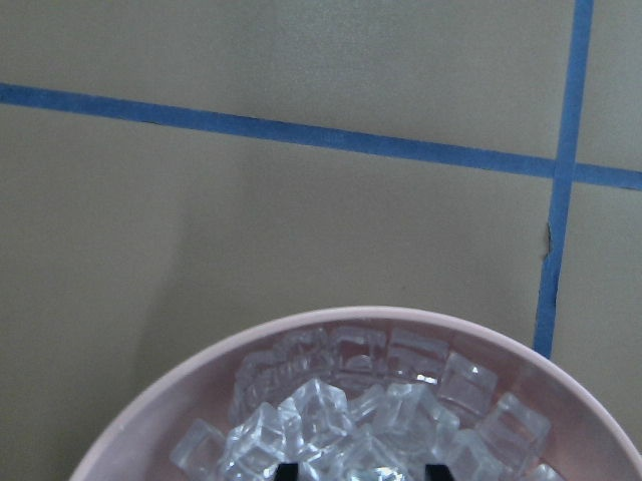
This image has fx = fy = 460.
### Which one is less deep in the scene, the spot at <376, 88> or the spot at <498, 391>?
spot at <498, 391>

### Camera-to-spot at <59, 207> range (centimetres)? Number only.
22.9

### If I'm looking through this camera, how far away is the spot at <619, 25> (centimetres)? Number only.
24.3

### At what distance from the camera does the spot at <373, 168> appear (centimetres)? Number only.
23.6

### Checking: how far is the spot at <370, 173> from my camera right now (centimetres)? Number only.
23.6

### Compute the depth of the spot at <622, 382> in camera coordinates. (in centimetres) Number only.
24.0

